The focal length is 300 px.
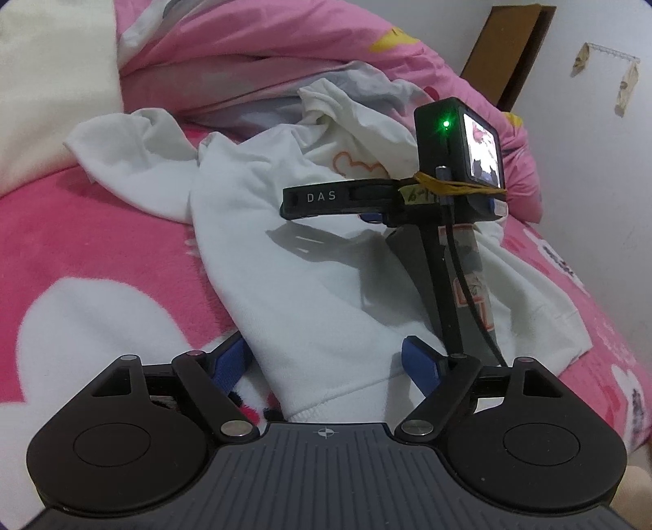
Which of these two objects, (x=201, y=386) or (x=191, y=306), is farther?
(x=191, y=306)

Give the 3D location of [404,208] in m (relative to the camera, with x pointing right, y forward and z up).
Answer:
(0.052, 0.202, 0.041)

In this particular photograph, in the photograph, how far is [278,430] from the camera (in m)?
0.060

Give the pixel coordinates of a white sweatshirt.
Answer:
[318,285]

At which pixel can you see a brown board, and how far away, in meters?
(513,44), 1.572 meters

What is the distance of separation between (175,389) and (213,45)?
1.326 ft

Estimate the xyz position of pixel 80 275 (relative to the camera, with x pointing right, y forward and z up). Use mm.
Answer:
(-141, 130, -4)

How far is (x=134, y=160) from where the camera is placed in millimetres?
221

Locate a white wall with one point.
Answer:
(590,184)

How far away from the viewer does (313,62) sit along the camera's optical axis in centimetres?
37.4

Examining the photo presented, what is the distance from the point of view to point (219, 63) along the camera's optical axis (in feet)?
1.070

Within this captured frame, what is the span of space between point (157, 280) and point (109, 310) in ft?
0.118

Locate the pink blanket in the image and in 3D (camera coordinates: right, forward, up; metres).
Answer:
(93,244), at (-0.150, 0.151, 0.015)

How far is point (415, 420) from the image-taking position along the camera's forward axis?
0.064 metres

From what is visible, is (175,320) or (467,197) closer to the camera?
(175,320)

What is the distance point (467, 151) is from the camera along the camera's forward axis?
0.162 metres

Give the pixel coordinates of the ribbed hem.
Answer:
[326,403]

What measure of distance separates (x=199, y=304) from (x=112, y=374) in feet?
0.270

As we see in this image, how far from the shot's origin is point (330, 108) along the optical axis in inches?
14.41

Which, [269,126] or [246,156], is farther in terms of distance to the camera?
[269,126]

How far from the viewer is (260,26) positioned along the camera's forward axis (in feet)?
0.983

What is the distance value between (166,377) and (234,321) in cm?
7.4
